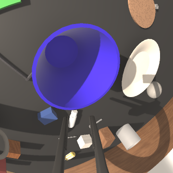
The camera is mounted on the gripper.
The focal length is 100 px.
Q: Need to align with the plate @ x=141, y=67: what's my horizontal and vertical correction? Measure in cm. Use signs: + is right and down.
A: [16.6, -2.0]
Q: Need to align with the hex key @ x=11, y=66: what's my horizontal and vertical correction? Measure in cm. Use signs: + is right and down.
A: [-9.8, -5.2]
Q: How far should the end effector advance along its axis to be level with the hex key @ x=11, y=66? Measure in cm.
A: 4.1
